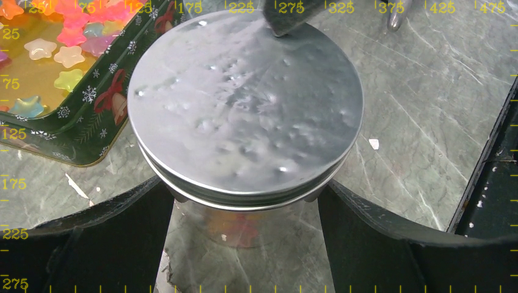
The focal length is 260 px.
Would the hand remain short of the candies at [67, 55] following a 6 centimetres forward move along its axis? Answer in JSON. {"value": true}
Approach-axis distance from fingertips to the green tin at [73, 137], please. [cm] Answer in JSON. {"value_cm": 1.9}
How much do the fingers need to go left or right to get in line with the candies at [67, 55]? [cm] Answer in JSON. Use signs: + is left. {"left_cm": 14.9}
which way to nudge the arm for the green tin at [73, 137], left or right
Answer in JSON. {"value": "left"}
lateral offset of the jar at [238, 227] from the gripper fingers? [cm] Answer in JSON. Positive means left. {"left_cm": 0.2}
